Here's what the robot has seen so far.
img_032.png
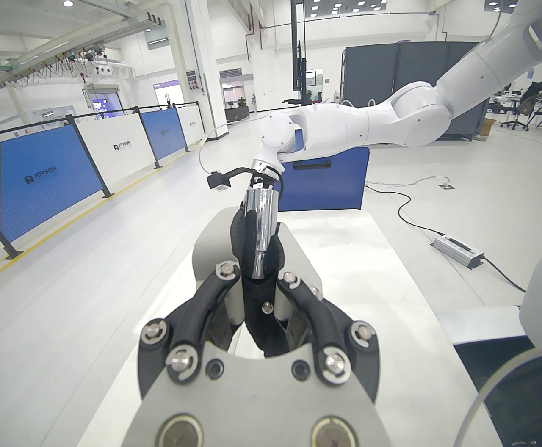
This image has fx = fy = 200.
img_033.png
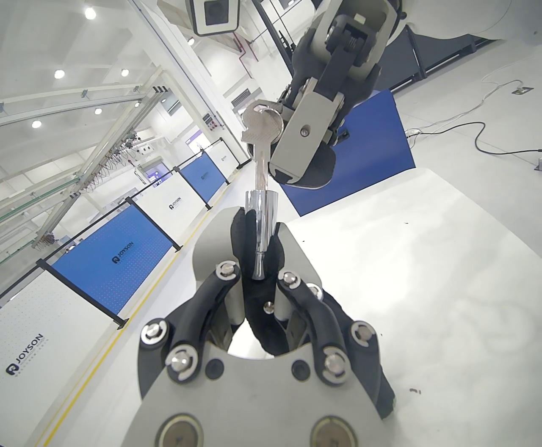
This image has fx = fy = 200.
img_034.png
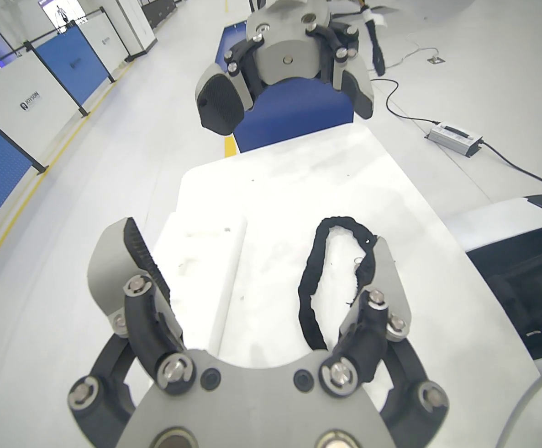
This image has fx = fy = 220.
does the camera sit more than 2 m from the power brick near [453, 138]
No.
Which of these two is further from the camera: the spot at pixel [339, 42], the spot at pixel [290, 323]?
The spot at pixel [290, 323].
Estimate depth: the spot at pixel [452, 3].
2.88 m.
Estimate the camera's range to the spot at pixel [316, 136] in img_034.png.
0.68 m.
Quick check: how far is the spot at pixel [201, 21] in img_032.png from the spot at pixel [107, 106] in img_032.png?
3.55 m.
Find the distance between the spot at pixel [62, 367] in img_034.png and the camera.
1.01 m.
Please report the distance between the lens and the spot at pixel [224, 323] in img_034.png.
0.39 m.
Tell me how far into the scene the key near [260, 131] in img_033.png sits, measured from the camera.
0.11 m.
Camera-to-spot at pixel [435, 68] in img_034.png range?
1.94 m.
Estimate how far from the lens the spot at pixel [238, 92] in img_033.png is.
7.28 m.
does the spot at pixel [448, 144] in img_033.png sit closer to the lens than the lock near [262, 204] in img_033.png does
No.
